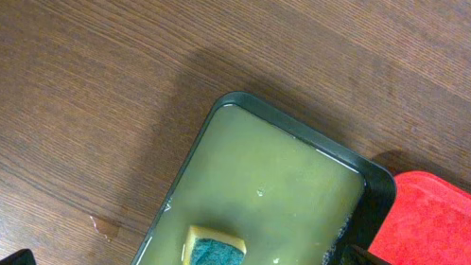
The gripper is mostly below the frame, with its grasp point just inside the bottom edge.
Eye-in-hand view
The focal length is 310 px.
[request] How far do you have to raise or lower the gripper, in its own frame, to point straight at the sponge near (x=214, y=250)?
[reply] 13.1 centimeters down
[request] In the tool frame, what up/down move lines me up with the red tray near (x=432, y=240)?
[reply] 15.3 centimeters down
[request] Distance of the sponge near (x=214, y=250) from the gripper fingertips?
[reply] ~19.7 centimeters
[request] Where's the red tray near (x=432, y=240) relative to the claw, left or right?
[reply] right
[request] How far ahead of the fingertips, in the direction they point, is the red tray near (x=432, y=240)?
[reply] ~18.2 centimeters
